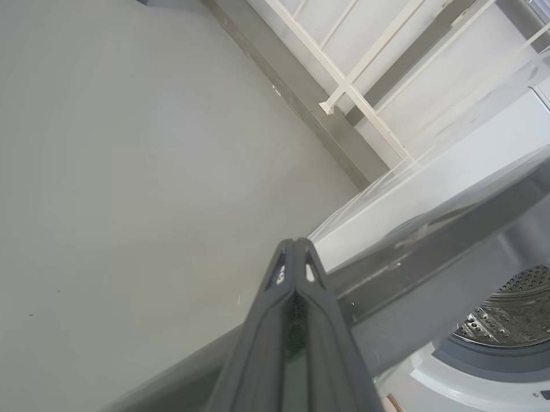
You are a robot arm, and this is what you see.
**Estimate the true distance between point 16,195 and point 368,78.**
46.2 inches

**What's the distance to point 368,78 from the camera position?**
44.0 inches

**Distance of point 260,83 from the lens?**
47.9 inches

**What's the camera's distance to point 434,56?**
38.4 inches

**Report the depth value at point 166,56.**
39.0 inches

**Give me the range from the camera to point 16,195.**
23.9 inches

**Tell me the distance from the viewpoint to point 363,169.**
45.7 inches

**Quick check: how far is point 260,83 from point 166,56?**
15.4 inches

